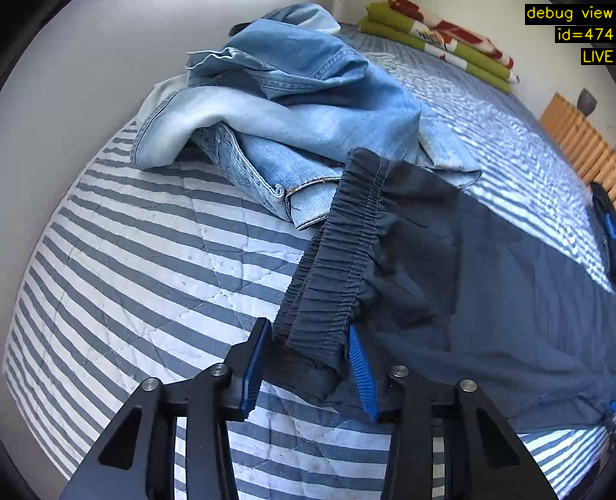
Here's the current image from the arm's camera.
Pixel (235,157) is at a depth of 16.4 cm.
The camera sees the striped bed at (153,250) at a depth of 16.4 cm.
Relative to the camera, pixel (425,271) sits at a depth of 15.2 cm.
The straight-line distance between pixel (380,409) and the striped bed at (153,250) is 19.2 cm.
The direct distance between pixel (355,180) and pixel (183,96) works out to 18.5 cm.
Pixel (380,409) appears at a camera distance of 6.0 cm.
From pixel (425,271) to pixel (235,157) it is 16.5 cm.
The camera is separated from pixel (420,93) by 31.2 cm.
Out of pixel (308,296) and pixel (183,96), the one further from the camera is pixel (183,96).
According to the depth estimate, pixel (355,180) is 13.9 cm from the camera.
